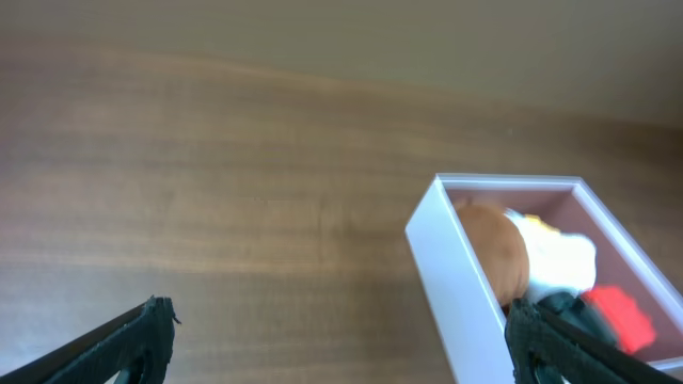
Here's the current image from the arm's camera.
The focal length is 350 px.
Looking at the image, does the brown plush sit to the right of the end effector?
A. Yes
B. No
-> A
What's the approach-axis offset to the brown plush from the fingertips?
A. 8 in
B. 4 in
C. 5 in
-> A
